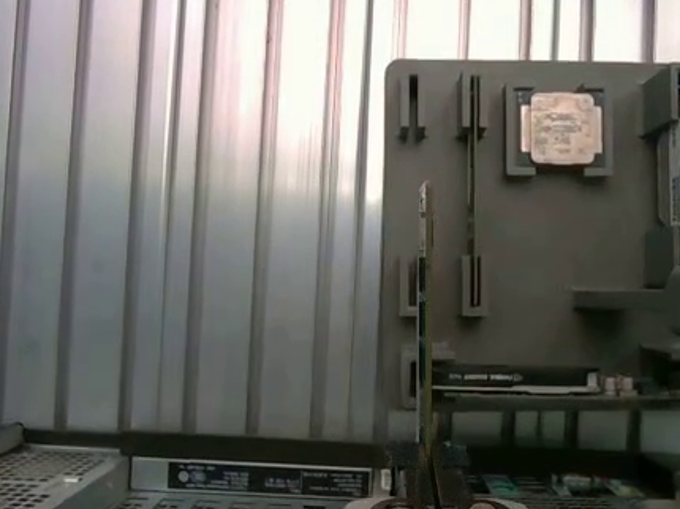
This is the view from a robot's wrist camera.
### Report the depth value at point (x=255, y=30). Report lengths in inches. Roughly is fine. Reply in plain English.
The depth is 16 inches.

### Report the depth value at point (x=408, y=421). Report lengths in inches. Roughly is fine. Reply in plain English.
The depth is 15 inches.

### Report the depth value at point (x=26, y=492). Report lengths in inches. Roughly is fine. Reply in plain English.
The depth is 12 inches.

### Report the depth value at point (x=336, y=218). Report lengths in inches. Roughly is fine. Reply in plain English.
The depth is 15 inches.

### Report the depth value at point (x=222, y=365). Report lengths in inches. Roughly is fine. Reply in plain English.
The depth is 15 inches.

### Report the depth value at point (x=590, y=192). Report lengths in inches. Roughly is fine. Reply in plain English.
The depth is 15 inches.

### How far does point (x=188, y=432) lie from the point of view of this shot in inches? Roughly is fine. Reply in plain English.
15 inches, roughly.

